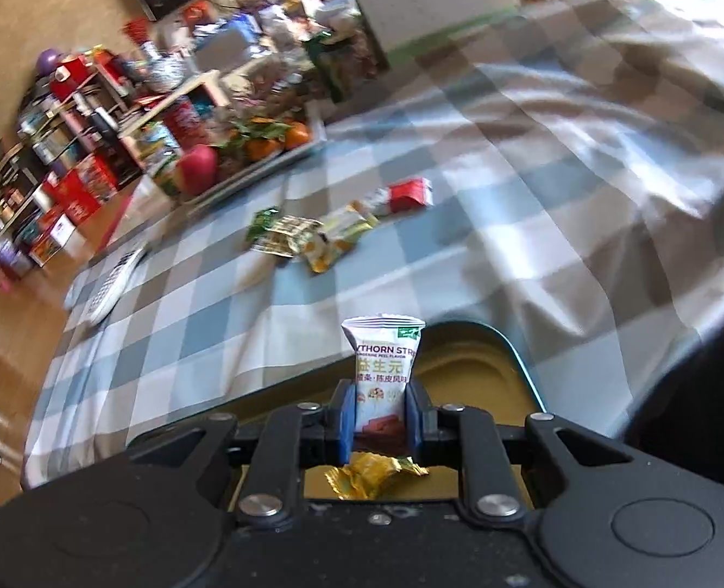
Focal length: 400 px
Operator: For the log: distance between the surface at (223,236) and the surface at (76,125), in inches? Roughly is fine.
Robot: roughly 118 in
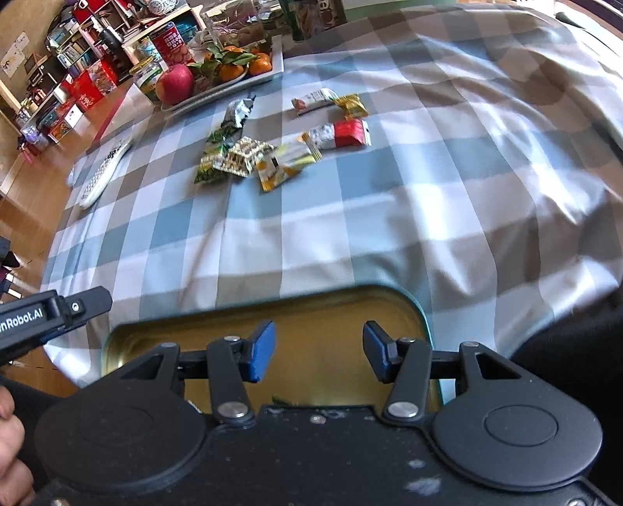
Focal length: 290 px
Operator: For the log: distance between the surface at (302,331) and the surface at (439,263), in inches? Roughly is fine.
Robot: roughly 5 in
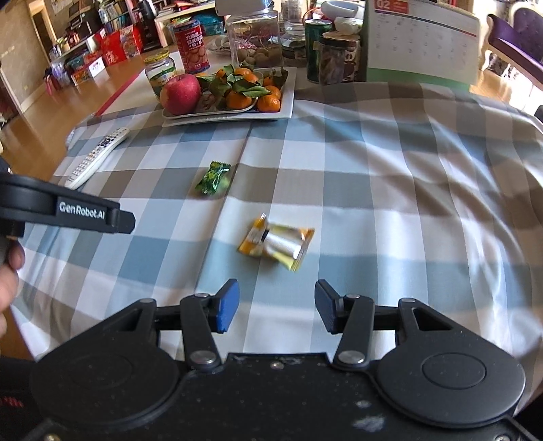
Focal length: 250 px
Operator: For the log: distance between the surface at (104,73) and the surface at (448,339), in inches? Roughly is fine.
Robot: roughly 124 in
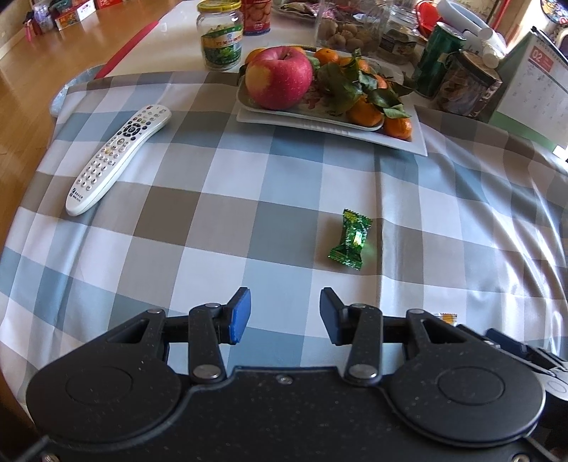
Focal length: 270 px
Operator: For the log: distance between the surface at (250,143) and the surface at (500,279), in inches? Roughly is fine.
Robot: roughly 14 in
